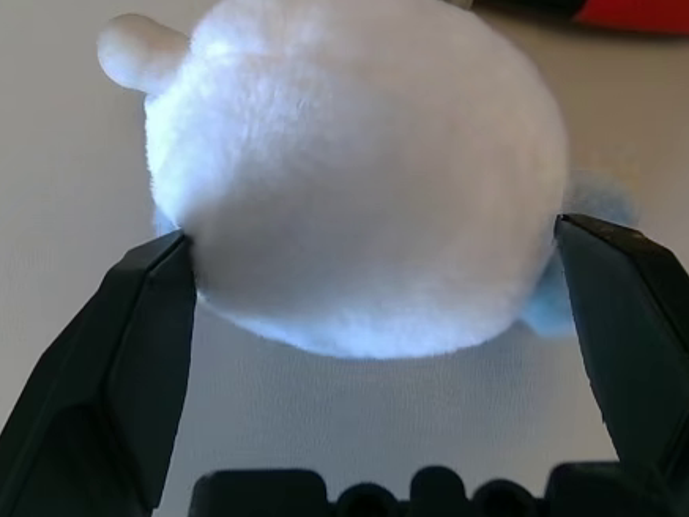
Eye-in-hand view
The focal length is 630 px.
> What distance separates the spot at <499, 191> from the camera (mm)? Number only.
113
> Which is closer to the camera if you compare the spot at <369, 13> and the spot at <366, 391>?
spot at <369, 13>
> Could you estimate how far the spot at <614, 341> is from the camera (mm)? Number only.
98
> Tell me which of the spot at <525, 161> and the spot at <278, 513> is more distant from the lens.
spot at <525, 161>
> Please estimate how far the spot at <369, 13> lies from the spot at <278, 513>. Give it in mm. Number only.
86
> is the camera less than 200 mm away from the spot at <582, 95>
Yep.
